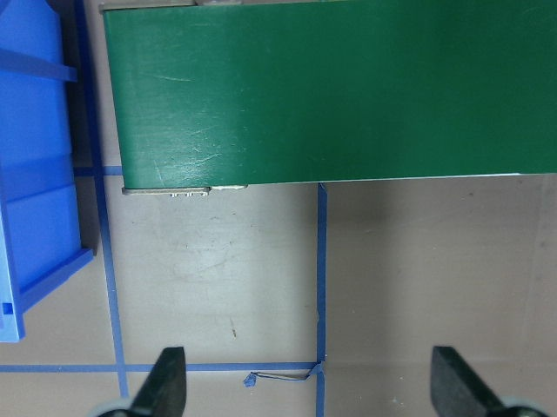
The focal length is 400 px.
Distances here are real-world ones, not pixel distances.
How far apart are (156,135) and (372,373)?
0.368 metres

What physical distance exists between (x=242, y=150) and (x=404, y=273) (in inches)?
9.29

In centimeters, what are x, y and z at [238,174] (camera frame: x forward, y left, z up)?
(36.2, 3.8, 3.2)

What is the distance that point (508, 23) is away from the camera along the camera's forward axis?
33.4 cm

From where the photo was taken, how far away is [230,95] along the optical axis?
348 millimetres

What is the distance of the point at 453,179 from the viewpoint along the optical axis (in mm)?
433

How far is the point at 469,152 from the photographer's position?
1.172 feet

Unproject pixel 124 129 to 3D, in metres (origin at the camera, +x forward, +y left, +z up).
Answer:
(0.354, 0.138, 0.071)

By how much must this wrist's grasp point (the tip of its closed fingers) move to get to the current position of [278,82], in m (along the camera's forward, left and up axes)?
(0.185, 0.014, 0.167)

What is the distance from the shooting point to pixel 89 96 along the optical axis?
0.416m

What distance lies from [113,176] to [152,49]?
155 mm

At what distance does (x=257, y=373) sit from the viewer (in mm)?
486

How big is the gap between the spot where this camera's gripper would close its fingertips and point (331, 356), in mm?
346

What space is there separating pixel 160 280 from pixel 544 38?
0.441 m

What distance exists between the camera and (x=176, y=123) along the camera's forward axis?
35.3 cm

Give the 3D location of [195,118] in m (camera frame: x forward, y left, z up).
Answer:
(0.352, 0.074, 0.080)

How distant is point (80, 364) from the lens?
0.486 metres

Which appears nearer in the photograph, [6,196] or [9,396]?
[6,196]

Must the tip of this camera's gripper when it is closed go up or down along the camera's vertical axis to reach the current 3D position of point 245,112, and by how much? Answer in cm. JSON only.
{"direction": "up", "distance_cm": 14.3}

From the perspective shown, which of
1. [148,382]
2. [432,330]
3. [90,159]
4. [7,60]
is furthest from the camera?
[432,330]

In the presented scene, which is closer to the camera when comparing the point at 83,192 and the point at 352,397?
the point at 83,192

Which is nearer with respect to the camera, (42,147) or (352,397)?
(42,147)

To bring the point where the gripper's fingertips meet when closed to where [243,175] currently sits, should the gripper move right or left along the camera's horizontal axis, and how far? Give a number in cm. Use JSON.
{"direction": "left", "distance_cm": 4.6}

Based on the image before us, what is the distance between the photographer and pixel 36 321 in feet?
1.553

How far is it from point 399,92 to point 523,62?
10.7 cm

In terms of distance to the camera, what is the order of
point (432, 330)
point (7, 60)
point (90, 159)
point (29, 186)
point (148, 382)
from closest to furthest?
point (148, 382)
point (7, 60)
point (29, 186)
point (90, 159)
point (432, 330)

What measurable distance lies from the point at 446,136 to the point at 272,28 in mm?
176
